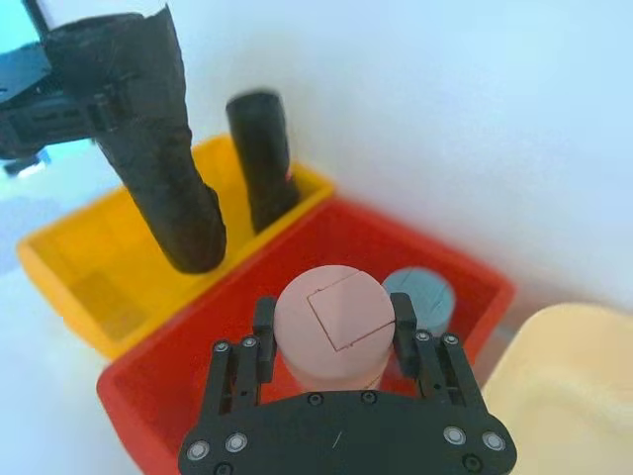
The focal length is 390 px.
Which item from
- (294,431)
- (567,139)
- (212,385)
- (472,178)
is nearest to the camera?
(294,431)

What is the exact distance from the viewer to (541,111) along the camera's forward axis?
0.225m

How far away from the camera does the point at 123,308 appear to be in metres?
0.362

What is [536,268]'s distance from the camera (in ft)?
0.951

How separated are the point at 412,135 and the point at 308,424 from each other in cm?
24.4

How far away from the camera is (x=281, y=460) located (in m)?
0.096

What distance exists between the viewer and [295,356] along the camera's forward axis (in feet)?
0.462

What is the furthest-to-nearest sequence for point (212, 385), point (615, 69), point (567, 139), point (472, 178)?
point (472, 178) → point (567, 139) → point (615, 69) → point (212, 385)

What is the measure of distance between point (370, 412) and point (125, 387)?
20.1 cm

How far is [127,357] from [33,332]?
0.558 ft

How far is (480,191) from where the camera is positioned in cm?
28.6

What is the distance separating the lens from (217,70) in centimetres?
40.9

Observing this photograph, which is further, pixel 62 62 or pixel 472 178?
pixel 472 178

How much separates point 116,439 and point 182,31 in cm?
39.0

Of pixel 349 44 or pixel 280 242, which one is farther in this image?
pixel 280 242

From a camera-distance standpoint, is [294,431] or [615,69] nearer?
[294,431]

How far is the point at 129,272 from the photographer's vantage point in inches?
15.35

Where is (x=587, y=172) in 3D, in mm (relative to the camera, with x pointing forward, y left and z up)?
(228, -159, 38)

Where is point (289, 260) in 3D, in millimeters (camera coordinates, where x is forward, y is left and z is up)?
(346, 26, -21)

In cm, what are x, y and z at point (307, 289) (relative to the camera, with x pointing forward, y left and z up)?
(15.5, 0.4, -2.1)

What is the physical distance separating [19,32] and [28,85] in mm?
675

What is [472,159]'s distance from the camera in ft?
0.903

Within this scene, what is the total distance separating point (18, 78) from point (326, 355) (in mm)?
186
